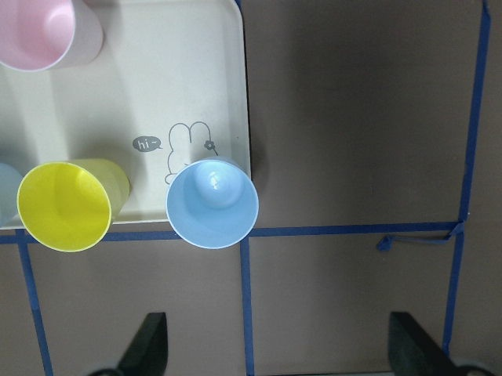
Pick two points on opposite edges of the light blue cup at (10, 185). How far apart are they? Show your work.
True span ~ 5.2 cm
Endpoints: (10, 167), (10, 218)
Apparent span = 218 - 167 = 51 px
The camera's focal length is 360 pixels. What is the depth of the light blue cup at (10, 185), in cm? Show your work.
Depth = focal length * true span / apparent span = 360 * 5.2 / 51 = 36.7 cm
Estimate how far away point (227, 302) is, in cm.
41.8
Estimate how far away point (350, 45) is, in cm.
35.0
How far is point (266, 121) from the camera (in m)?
0.367
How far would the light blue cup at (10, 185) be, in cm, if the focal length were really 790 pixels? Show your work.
Depth = focal length * true span / apparent span = 790 * 5.2 / 51 = 80.5 cm
